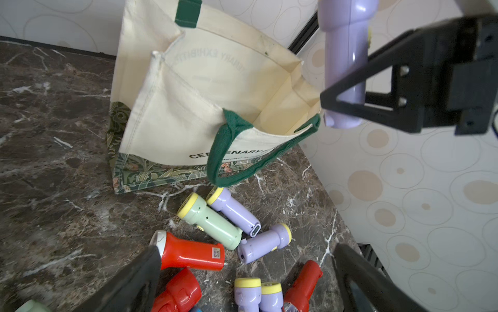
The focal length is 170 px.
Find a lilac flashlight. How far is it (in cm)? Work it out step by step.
Location: (220, 199)
Edge pixels: (210, 191), (260, 229)
Size in the image = √((260 - 210)² + (229 - 191)²) = 63 px
Physical size ≈ 12.3 cm
Depth = focal length · physical size / size in the image = 170 · 12.3 / 63 = 33.2 cm
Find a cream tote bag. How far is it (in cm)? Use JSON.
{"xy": [241, 104], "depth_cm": 43.6}
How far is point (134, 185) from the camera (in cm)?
28.9
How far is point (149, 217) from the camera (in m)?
0.285
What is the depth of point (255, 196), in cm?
43.3
